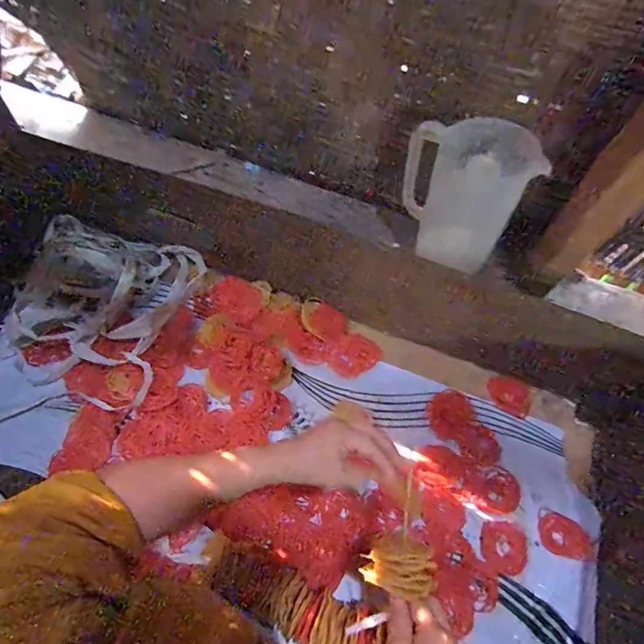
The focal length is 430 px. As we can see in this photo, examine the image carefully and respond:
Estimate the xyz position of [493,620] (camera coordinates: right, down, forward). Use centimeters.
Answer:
(21.5, 37.6, 53.2)

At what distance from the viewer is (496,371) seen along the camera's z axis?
69.1cm

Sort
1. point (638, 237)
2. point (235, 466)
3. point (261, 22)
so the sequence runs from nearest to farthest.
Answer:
point (235, 466) → point (261, 22) → point (638, 237)

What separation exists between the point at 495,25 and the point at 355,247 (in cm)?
29.8

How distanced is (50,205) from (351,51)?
47.5 cm

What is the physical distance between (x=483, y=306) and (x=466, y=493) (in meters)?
0.270

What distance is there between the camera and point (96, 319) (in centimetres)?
63.3

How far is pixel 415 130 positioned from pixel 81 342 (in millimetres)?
555

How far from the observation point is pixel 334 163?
2.207 ft

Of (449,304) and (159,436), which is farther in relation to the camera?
(449,304)

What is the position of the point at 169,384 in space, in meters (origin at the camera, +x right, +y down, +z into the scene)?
(-0.229, 0.094, 0.619)

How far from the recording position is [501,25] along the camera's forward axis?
519mm

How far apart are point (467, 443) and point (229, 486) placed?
39.5cm

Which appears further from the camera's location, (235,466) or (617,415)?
(617,415)

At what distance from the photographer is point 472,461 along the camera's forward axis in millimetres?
635

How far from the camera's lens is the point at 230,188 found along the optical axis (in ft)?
2.410

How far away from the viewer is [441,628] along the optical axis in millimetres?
396

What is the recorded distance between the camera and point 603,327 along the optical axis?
0.637 metres

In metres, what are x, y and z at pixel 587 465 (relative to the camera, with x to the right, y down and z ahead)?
(0.373, 0.206, 0.638)

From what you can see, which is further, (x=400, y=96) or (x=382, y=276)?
(x=382, y=276)

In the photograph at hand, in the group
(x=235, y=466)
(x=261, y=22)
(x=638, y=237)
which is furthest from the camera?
(x=638, y=237)

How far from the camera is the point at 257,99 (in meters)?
0.658

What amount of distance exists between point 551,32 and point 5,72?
853mm
